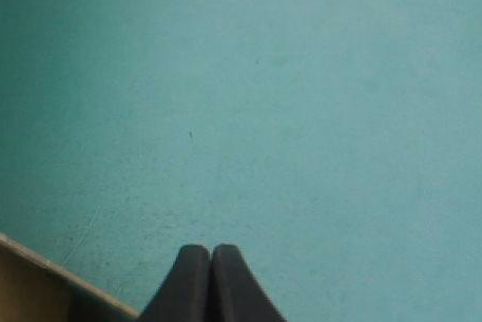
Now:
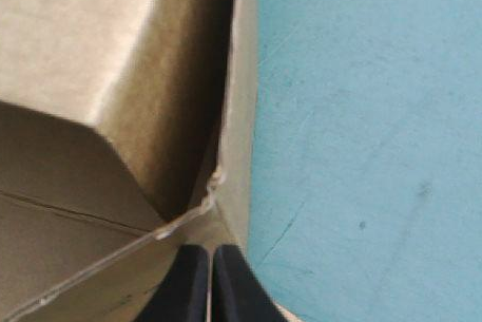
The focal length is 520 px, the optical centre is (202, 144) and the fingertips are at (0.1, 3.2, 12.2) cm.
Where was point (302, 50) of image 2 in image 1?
[102, 234]
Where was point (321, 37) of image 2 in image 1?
[116, 219]
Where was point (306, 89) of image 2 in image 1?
[112, 269]
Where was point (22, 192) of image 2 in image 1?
out of view
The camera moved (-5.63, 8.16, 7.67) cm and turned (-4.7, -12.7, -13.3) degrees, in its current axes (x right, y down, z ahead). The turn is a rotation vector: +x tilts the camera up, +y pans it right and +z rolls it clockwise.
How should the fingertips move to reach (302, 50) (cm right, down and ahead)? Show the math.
In image 1: (102, 234)
Lens distortion: small
Corrected for the turn = (102, 234) rotated by (4.7, 12.7, 13.3) degrees = (205, 178)
Parallax in y = 178 - 50 = 128 px
Pixels from centre = 178 - 144 = 34 px
Depth = (focal length * move down - pixels from centre * move ahead) / parallax = (520 * 8.16 - 34 * 7.67) / 128 = (4243.2 - 260.78) / 128 = 3982.42 / 128 = 31.1 cm
Right of the camera = (x - centre x) * depth / focal length = (302 - 202) * 31.1 / 520 = 6.0 cm
Down from the camera = (y - centre y) * depth / focal length = (50 - 144) * 31.1 / 520 = -5.6 cm
From the fingertips = (right, down, depth) - fingertips = (6.0, -5.6, 31.1) - (0.1, 3.2, 12.2) = (5.9, -8.8, 18.9) cm
Between the fingers? no
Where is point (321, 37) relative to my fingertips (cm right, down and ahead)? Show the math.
In image 1: (116, 219)
Lens distortion: small
Corrected for the turn = (116, 219) rotated by (4.7, 12.7, 13.3) degrees = (222, 167)
Parallax in y = 167 - 37 = 130 px
Pixels from centre = 167 - 144 = 23 px
Depth = (focal length * move down - pixels from centre * move ahead) / parallax = (520 * 8.16 - 23 * 7.67) / 130 = (4243.2 - 176.41) / 130 = 4066.79 / 130 = 31.3 cm
Right of the camera = (x - centre x) * depth / focal length = (321 - 202) * 31.3 / 520 = 7.2 cm
Down from the camera = (y - centre y) * depth / focal length = (37 - 144) * 31.3 / 520 = -6.4 cm
From the fingertips = (right, down, depth) - fingertips = (7.2, -6.4, 31.3) - (0.1, 3.2, 12.2) = (7.1, -9.6, 19.1) cm
Between the fingers? no
